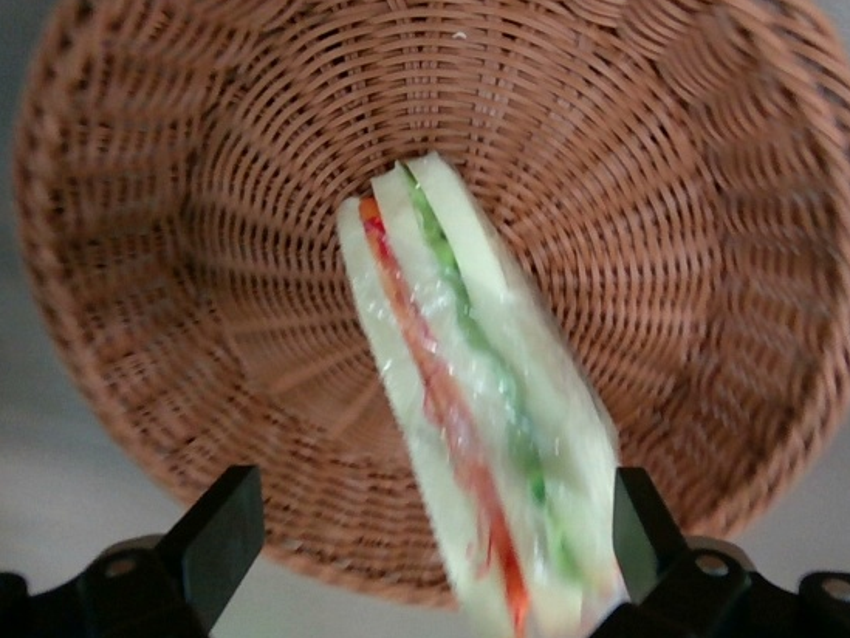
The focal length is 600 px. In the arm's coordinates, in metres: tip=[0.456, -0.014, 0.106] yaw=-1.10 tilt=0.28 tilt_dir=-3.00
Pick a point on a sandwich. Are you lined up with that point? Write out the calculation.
Sandwich: at (502, 418)
Spot straight below the gripper: (452, 430)
Error right in the picture ≈ 0.015 m
Error up in the picture ≈ 0.003 m
Picture right, in the arm's axes = (cos(yaw), sin(yaw)) = (cos(-1.10), sin(-1.10)) = (0.454, -0.891)
Picture up, in the arm's axes = (-sin(yaw), cos(yaw)) = (0.891, 0.454)
Move = error right · picture right + error up · picture up = 0.015 · (0.454, -0.891) + 0.003 · (0.891, 0.454) = (0.009, -0.012) m
Goal = tip + move = (0.456, -0.014) + (0.009, -0.012) = (0.465, -0.026) m
Length of the move = √(0.009² + (-0.012)²) = 0.015 m
Lined up (within 0.02 m)? 0.015 < 0.02, so yes
